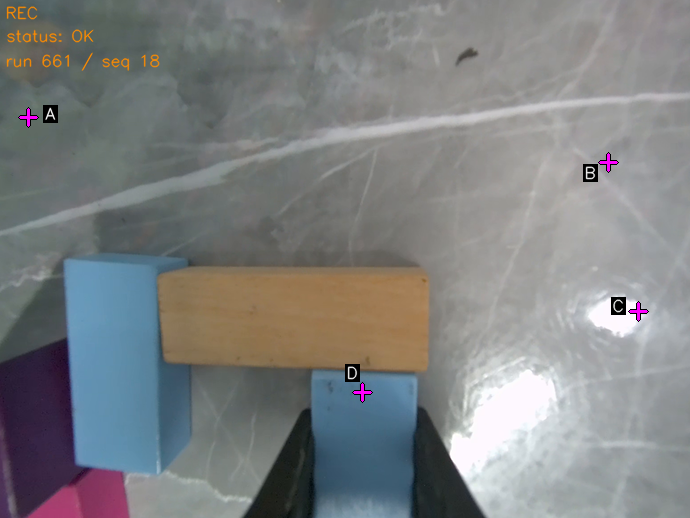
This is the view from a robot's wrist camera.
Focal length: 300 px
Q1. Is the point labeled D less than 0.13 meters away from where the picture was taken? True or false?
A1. true

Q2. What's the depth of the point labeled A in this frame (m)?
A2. around 0.091 meters

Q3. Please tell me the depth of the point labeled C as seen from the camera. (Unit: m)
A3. around 0.081 meters

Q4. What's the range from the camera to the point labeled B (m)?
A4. around 0.078 meters

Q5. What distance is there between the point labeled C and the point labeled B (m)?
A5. around 0.038 meters

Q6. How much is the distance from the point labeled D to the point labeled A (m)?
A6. around 0.124 meters

